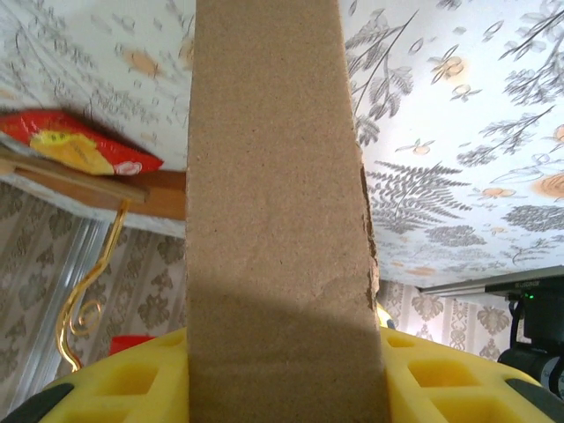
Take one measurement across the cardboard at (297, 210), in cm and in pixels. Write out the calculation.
Actual span ≈ 3.8 cm
Edges: (188, 212), (367, 210)
Span in the image = √((367 - 188)² + (212 - 210)²) = 179 px
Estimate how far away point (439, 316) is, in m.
0.721
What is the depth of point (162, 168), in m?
0.303
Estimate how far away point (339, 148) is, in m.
0.076
